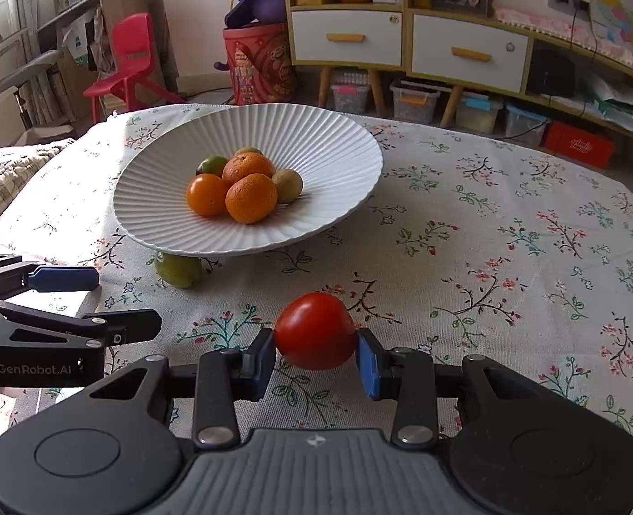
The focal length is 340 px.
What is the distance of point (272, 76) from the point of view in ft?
3.669

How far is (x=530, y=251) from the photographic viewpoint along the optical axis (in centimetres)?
22.2

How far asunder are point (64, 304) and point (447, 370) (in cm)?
25.8

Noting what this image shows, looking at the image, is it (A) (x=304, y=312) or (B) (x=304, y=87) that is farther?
(B) (x=304, y=87)

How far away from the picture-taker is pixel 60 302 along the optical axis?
205 millimetres

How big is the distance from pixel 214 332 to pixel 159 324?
0.111ft

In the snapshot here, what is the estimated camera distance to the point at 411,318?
0.190 metres

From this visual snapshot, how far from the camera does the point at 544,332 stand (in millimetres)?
174

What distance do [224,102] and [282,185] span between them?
50.70 inches

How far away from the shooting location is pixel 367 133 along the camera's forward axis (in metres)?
0.265

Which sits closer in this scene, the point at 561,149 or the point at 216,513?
the point at 216,513

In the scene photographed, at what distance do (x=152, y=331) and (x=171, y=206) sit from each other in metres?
0.114

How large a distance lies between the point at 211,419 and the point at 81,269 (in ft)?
0.629

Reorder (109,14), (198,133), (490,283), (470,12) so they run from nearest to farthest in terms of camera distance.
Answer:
1. (490,283)
2. (198,133)
3. (470,12)
4. (109,14)

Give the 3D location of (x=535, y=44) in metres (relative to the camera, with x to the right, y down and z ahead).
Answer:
(0.680, -0.658, 0.724)

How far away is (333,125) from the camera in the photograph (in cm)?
29.0

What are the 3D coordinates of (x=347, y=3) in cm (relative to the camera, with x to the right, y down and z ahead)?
(10.7, -86.9, 91.7)

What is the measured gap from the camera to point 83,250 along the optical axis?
0.243m

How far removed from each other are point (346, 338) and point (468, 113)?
1.141 meters

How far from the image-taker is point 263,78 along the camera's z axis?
111.2 centimetres

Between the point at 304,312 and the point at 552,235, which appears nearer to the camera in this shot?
the point at 304,312

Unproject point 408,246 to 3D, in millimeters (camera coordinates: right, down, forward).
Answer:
(65, -8, 233)

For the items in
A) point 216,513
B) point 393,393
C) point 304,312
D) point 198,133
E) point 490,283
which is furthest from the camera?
point 198,133
